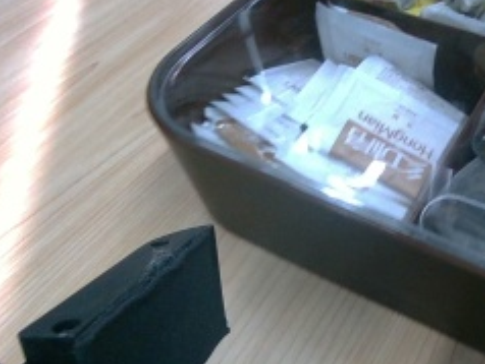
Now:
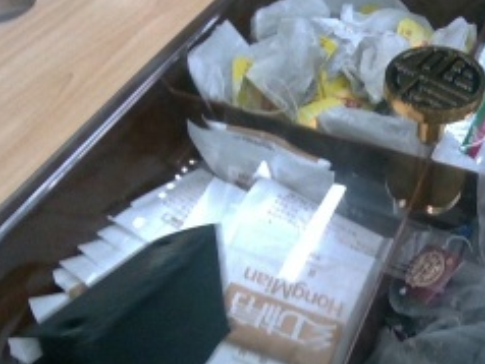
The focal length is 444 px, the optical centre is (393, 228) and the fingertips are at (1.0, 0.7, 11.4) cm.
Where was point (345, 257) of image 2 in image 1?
[436, 119]
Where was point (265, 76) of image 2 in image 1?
out of view
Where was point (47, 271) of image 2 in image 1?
[201, 107]
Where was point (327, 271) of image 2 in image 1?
[421, 126]
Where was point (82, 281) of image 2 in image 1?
[229, 116]
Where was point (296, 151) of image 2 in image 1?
[403, 32]
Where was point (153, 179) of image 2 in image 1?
[277, 59]
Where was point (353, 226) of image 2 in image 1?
[442, 101]
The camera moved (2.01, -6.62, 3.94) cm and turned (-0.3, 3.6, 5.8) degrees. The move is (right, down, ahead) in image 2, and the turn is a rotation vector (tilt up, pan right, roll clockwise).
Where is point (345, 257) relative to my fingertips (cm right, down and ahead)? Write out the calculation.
In image 1: (436, 119)
Lens distortion: small
Without the rotation = (436, 119) rotated by (0.3, -3.6, -5.8) degrees = (397, 115)
Parallax in y = 115 − 257 = -142 px
Pixels from centre = 115 − 228 = -113 px
Depth = (focal length × move down − pixels from centre × move ahead) ÷ parallax = (444 × (-6.62) − (-113) × 3.94) ÷ (-142) = (-2939.28 − (-445.22)) ÷ (-142) = -2494.06 ÷ (-142) = 17.6 cm
Right of the camera = (x − centre x) × depth ÷ focal length = (345 − 393) × 17.6 ÷ 444 = -1.9 cm
Down from the camera = (y − centre y) × depth ÷ focal length = (257 − 228) × 17.6 ÷ 444 = 1.1 cm
From the fingertips = (right, down, depth) − fingertips = (-1.9, 1.1, 17.6) − (1.0, 0.7, 11.4) = (-2.9, 0.4, 6.2) cm
Is that point where the fingertips would close? no
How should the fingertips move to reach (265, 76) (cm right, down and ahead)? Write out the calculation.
In image 1: out of view, so can't triangulate
Depth by eye ≈ 19.6 cm
Right of the camera = (x − centre x) × depth ÷ focal length = (265 − 393) × 19.6 ÷ 444 = -5.7 cm
Down from the camera = (y − centre y) × depth ÷ focal length = (76 − 228) × 19.6 ÷ 444 = -6.7 cm
From the fingertips = (right, down, depth) − fingertips = (-5.7, -6.7, 19.6) − (1.0, 0.7, 11.4) = (-6.7, -7.4, 8.2) cm
Is that point where the fingertips would close? no
